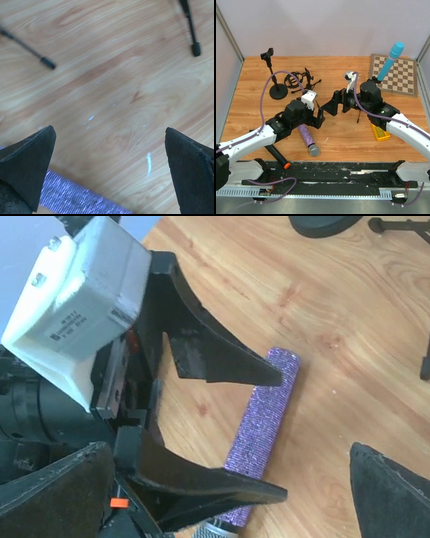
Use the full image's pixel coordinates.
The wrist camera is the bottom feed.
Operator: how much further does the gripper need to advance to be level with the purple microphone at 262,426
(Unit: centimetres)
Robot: Something like 14.9cm.
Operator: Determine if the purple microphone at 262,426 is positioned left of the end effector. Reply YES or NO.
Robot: NO
